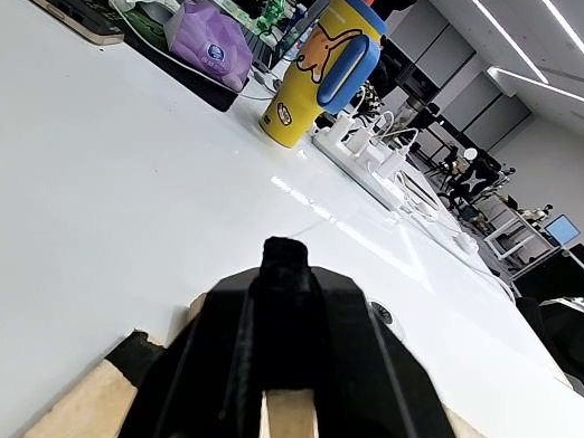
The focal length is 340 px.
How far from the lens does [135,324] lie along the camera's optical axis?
0.554 feet

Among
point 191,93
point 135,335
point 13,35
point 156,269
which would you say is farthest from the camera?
point 191,93

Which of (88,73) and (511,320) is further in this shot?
(511,320)

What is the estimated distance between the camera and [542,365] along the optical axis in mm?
571

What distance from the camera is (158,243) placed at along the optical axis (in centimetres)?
22.3

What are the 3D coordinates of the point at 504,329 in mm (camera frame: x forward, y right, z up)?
(587, 370, -193)

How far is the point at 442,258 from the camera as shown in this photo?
2.234 ft

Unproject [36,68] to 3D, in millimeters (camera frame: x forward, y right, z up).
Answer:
(282, -207, 121)

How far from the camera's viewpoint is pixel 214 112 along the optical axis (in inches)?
18.33

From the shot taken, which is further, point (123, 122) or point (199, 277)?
point (123, 122)

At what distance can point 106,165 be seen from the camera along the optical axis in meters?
0.248

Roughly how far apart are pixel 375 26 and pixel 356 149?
0.256m

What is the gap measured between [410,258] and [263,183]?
0.285 metres

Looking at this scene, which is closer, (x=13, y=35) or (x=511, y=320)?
(x=13, y=35)

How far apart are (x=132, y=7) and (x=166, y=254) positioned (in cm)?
46.2

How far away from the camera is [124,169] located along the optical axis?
259 millimetres

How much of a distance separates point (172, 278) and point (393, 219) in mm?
534

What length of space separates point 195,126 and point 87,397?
1.060 feet

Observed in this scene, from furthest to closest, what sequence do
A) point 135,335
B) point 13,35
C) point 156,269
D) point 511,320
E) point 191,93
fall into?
point 511,320
point 191,93
point 13,35
point 156,269
point 135,335

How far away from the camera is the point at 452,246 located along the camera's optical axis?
804 mm

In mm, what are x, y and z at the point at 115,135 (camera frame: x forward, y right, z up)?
(283, -145, 68)

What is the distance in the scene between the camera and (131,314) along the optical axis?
171 mm

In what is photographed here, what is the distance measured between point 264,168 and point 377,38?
9.17 inches
